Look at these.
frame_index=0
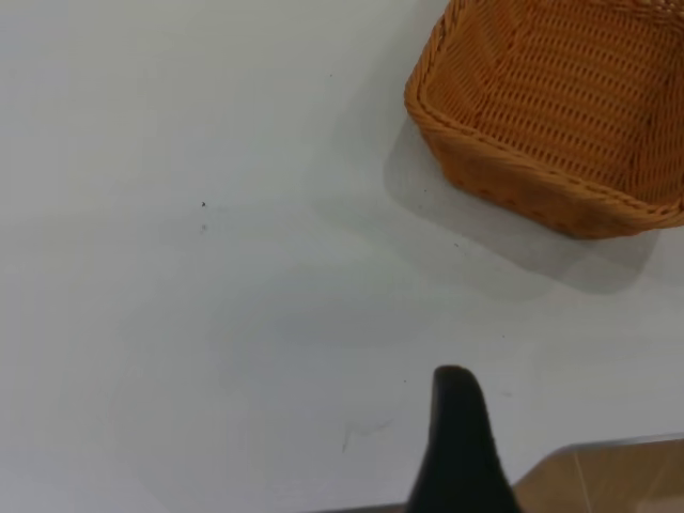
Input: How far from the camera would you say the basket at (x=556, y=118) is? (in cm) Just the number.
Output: 53.0
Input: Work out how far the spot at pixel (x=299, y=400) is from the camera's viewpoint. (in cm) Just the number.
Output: 42.8
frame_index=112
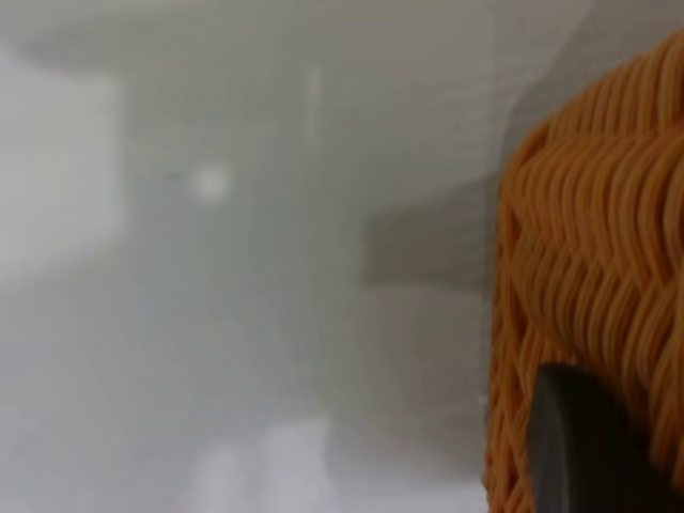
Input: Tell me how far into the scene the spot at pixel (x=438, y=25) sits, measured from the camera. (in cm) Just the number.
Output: 18.3
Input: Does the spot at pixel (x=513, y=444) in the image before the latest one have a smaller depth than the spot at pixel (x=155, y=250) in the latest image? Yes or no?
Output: No
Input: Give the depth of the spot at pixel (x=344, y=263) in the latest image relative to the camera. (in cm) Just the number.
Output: 19.1
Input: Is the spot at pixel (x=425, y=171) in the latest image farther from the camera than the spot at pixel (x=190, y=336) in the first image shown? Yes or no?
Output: No
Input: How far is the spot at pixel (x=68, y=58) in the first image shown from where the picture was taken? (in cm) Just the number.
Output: 56.5
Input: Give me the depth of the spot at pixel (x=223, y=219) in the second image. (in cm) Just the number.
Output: 17.8
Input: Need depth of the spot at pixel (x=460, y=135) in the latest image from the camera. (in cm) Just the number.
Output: 19.2
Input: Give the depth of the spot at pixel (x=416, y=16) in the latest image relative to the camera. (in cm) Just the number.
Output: 18.1
